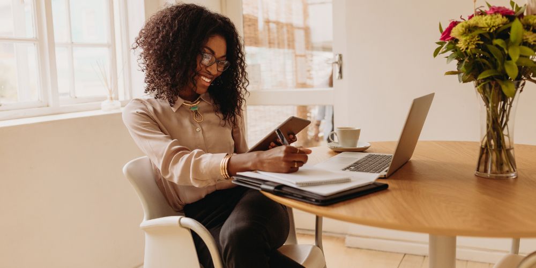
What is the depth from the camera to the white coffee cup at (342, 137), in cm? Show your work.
Edge pixels: (328, 136), (359, 138)
Physical span across the line of sight ≈ 10.6 cm
Span in pixels = √((359 - 328)² + (138 - 136)²) = 31 px
Focal length ≈ 490 px
Depth = focal length × physical span / span in pixels = 490 × 10.6 / 31 = 167.5 cm
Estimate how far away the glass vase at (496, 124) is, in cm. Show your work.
Edge pixels: (492, 83), (491, 178)
Physical span across the line of sight ≈ 24.6 cm
Span in pixels = √((492 - 491)² + (178 - 83)²) = 95 px
Depth = focal length × physical span / span in pixels = 490 × 24.6 / 95 = 126.9 cm
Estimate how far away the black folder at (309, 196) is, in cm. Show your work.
Edge pixels: (233, 180), (387, 188)
Physical span across the line of sight ≈ 35.9 cm
Span in pixels = √((387 - 233)² + (188 - 180)²) = 154 px
Depth = focal length × physical span / span in pixels = 490 × 35.9 / 154 = 114.2 cm
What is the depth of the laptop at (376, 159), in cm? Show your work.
Edge pixels: (325, 167), (434, 93)
Physical span across the line of sight ≈ 37.5 cm
Span in pixels = √((434 - 325)² + (167 - 93)²) = 132 px
Depth = focal length × physical span / span in pixels = 490 × 37.5 / 132 = 139.2 cm
